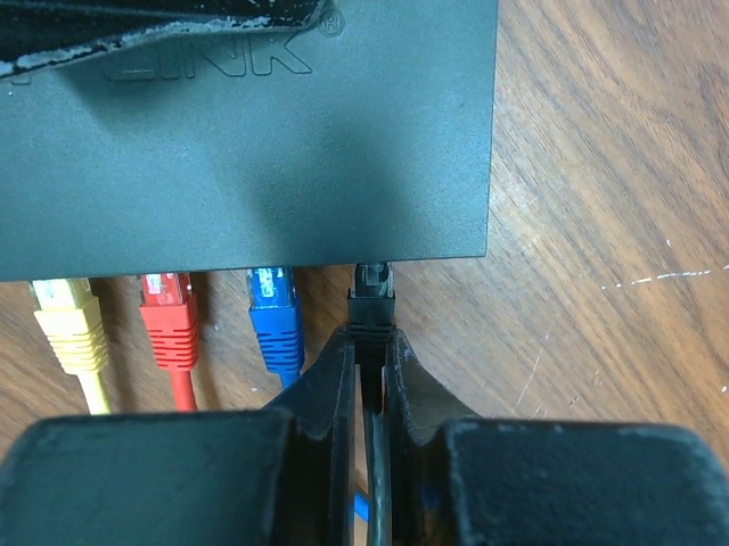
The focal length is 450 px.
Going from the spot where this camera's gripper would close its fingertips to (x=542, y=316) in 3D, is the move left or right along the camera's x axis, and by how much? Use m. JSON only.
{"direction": "right", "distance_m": 0.060}

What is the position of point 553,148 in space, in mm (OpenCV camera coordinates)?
(53, -39, 132)

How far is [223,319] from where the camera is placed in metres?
0.147

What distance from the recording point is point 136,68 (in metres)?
0.094

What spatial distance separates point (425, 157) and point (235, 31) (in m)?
0.048

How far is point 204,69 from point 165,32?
0.40 inches

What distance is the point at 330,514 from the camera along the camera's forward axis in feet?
0.204

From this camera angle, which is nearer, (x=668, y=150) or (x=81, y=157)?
(x=81, y=157)

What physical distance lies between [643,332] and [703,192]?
5.1 centimetres

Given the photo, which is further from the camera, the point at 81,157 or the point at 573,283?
the point at 573,283

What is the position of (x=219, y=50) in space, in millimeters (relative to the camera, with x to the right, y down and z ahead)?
(-32, -48, 93)

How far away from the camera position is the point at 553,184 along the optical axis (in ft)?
0.448

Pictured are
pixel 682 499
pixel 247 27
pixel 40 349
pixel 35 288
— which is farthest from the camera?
pixel 40 349

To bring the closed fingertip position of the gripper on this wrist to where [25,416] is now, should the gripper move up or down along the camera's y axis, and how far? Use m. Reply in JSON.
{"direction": "down", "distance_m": 0.031}

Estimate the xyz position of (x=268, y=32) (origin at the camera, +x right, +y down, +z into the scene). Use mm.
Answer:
(-22, -52, 93)

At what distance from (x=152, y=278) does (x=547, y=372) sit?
0.135 metres

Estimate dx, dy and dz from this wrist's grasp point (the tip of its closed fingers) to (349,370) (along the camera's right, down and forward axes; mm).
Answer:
(-4, 3, -45)

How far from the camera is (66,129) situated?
97mm

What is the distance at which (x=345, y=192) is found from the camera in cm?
10.4

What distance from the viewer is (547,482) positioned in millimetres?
31

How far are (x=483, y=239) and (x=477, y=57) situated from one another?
0.041m

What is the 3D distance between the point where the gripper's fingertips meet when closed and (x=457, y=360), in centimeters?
3.4

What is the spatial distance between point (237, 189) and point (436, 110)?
1.91 inches

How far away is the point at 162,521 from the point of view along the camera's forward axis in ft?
0.097

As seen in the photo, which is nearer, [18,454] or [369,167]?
[18,454]

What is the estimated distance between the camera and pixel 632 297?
153 mm

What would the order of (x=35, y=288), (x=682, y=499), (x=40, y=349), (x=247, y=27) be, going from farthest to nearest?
(x=40, y=349) > (x=35, y=288) > (x=247, y=27) > (x=682, y=499)
